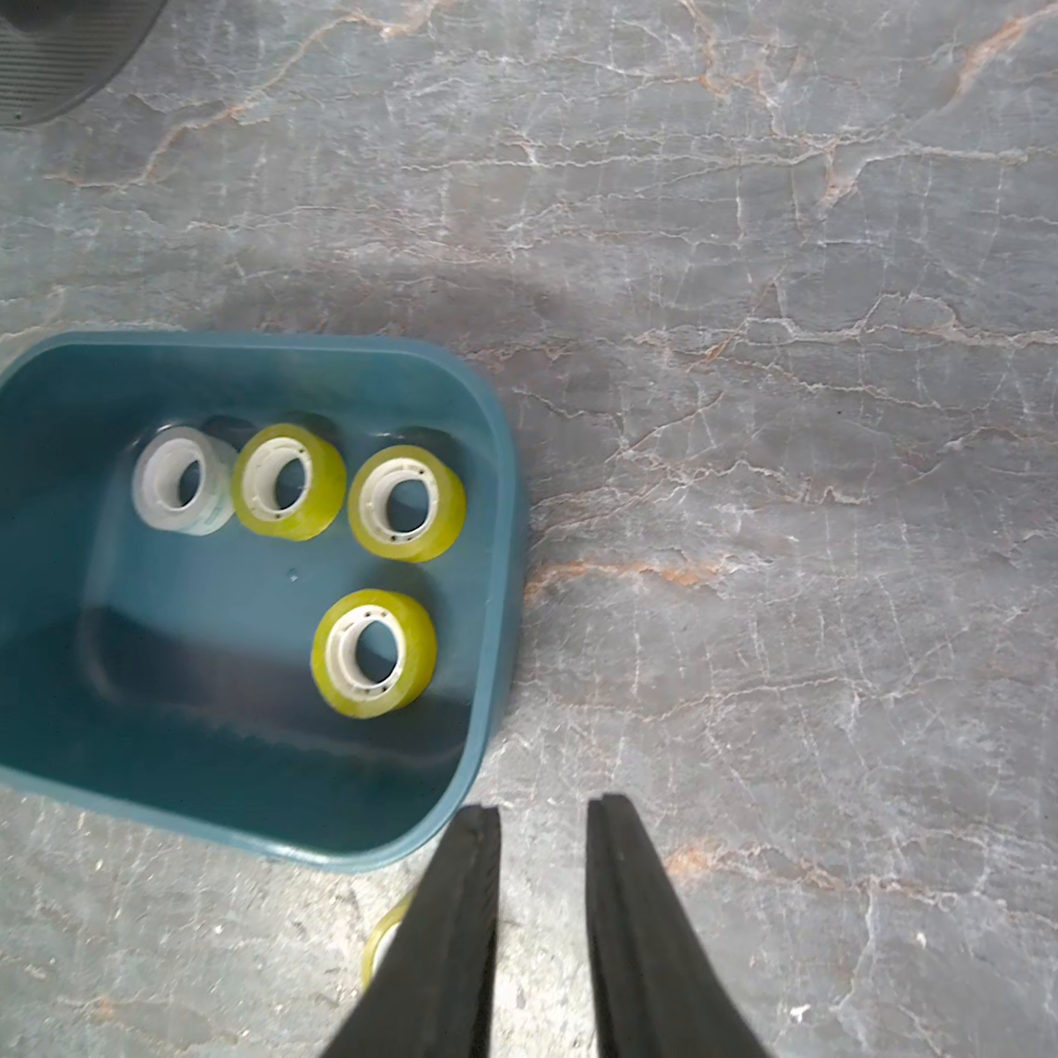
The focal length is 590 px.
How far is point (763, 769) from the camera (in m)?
0.222
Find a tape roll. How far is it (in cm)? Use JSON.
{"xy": [282, 446], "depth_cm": 27.4}
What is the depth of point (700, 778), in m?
0.226
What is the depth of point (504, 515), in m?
0.192
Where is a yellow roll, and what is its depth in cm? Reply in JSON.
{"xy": [399, 465], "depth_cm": 25.8}
